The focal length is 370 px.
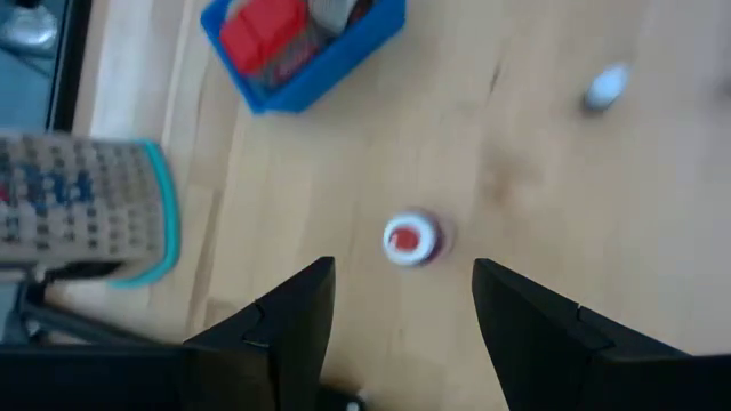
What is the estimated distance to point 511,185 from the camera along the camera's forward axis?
28.0 centimetres

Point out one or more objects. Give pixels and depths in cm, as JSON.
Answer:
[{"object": "red-capped bottle", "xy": [408, 239], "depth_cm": 20.5}, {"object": "red packet", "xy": [263, 27], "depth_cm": 25.8}]

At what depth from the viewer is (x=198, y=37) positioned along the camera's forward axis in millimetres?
388

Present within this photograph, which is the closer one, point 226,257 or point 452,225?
point 452,225

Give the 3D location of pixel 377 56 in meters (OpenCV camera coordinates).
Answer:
(0.007, -0.133, 0.321)

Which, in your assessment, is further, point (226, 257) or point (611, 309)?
point (226, 257)

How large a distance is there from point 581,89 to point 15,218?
42.2 cm

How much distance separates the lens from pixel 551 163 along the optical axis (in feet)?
0.89

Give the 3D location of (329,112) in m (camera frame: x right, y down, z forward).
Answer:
(-0.036, -0.087, 0.333)

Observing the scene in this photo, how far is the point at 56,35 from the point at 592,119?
578 mm

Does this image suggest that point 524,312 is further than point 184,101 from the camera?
No

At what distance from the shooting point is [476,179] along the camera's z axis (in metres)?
0.29

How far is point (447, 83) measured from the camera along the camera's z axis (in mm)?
300

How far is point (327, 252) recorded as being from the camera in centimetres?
32.6

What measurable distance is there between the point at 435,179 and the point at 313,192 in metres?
0.11

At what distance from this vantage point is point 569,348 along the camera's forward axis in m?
0.06

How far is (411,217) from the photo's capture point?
21.0 centimetres

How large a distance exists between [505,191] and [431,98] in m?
0.10
